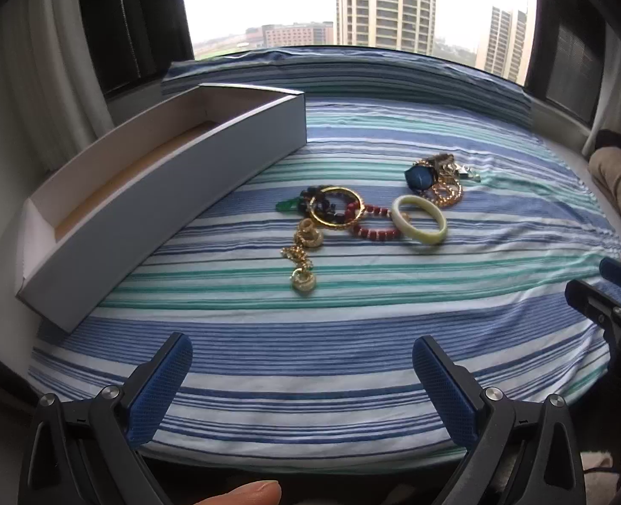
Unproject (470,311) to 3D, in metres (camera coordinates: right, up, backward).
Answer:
(0.167, -0.060, -0.232)

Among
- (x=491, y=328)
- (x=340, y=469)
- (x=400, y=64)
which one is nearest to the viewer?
(x=340, y=469)

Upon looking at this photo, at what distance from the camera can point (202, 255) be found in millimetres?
288

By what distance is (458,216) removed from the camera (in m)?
0.320

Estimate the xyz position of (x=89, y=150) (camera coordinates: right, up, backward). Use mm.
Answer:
(-429, 206, -346)

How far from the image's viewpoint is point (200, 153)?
0.928 feet

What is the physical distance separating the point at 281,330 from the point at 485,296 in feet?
0.735

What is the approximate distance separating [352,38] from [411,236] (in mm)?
753

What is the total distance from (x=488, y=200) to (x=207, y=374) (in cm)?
44.5

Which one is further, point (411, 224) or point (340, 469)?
point (411, 224)

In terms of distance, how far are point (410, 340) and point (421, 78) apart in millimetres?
701

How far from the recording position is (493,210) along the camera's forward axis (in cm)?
32.7

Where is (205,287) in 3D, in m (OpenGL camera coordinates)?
(-0.112, -0.037, -0.261)

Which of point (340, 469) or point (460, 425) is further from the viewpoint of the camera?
point (340, 469)

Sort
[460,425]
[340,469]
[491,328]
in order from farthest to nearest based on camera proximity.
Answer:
1. [491,328]
2. [340,469]
3. [460,425]

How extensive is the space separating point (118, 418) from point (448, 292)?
284 millimetres

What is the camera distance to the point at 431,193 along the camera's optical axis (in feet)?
1.148

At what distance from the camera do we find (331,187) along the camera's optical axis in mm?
338

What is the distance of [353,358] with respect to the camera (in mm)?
212

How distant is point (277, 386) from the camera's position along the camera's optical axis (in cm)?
19.7

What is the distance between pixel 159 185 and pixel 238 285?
0.149 m

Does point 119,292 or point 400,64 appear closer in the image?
point 119,292

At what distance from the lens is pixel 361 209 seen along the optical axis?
0.302 metres
